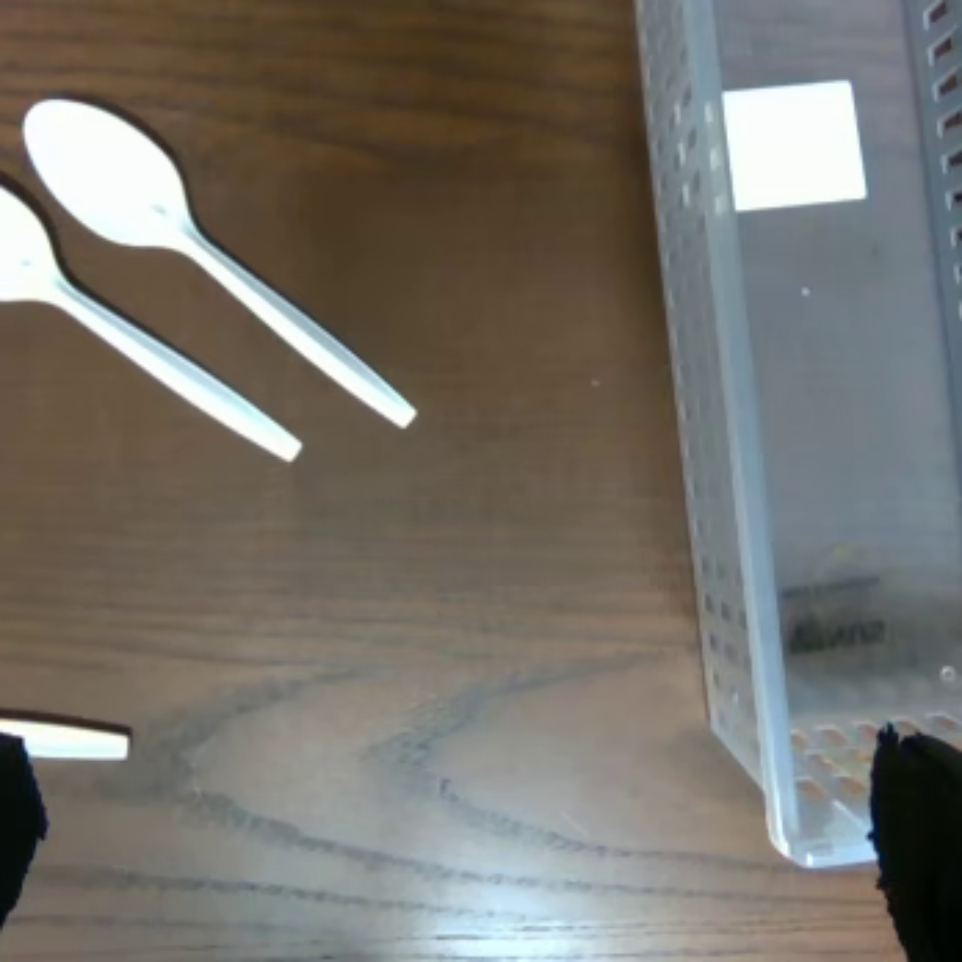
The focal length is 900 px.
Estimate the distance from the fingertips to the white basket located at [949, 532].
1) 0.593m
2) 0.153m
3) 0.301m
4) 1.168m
3) 0.301m
